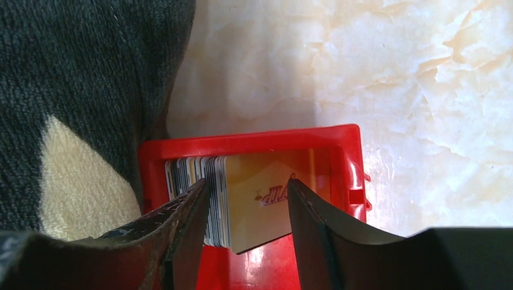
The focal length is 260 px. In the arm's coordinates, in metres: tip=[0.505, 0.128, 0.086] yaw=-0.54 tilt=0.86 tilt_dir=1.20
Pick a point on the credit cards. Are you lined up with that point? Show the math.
Credit cards: at (221, 199)
Spot straight below the gripper: (249, 182)
Offset right in the image ~ -0.015 m
Offset up in the image ~ -0.009 m
Image right, in the arm's axes = (cos(yaw), sin(yaw)) = (cos(-0.54), sin(-0.54)) = (0.858, -0.514)
Image up, in the arm's axes = (-sin(yaw), cos(yaw)) = (0.514, 0.858)
Move = offset right * image right + offset up * image up = -0.015 * (0.858, -0.514) + (-0.009) * (0.514, 0.858) = (-0.017, 0.000) m
Target = tip + move = (0.505, 0.128) + (-0.017, 0.000) = (0.488, 0.128) m
Distance to move = sqrt((-0.017)**2 + 0.000**2) = 0.017 m
Lined up (within 0.02 m)? 0.017 < 0.02, so yes
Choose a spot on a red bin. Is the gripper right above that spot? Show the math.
Red bin: at (338, 136)
Spot straight below the gripper: (249, 182)
Offset right in the image ~ 0.046 m
Offset up in the image ~ 0.026 m
Image right, in the arm's axes = (cos(yaw), sin(yaw)) = (cos(-0.54), sin(-0.54)) = (0.858, -0.514)
Image up, in the arm's axes = (-sin(yaw), cos(yaw)) = (0.514, 0.858)
Move = offset right * image right + offset up * image up = 0.046 * (0.858, -0.514) + 0.026 * (0.514, 0.858) = (0.053, -0.001) m
Target = tip + move = (0.505, 0.128) + (0.053, -0.001) = (0.558, 0.127) m
Distance to move = sqrt(0.053**2 + (-0.001)**2) = 0.053 m
Lined up (within 0.02 m)? 0.053 >= 0.02, so no
